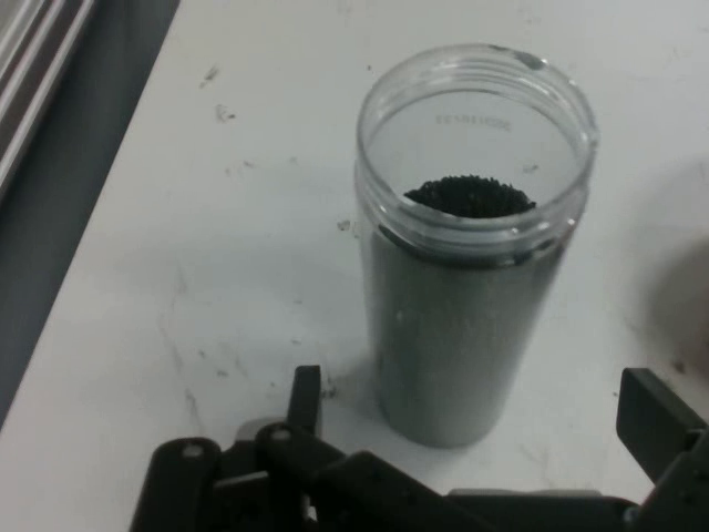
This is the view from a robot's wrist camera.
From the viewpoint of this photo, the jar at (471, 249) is 17.3 cm away.
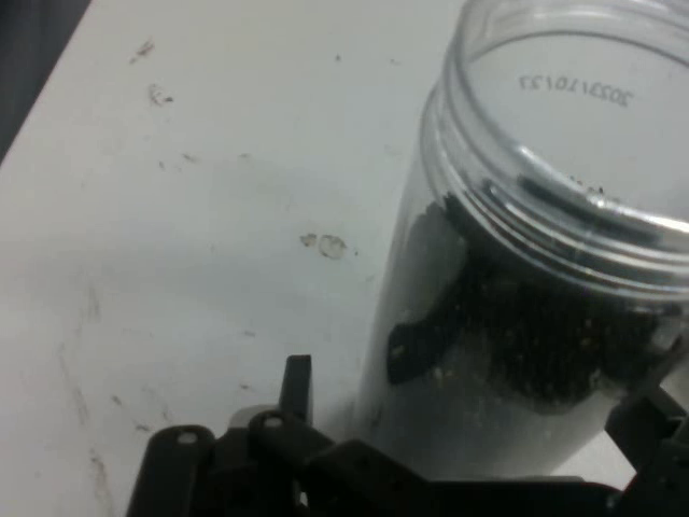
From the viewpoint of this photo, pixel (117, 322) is 25.7 cm away.
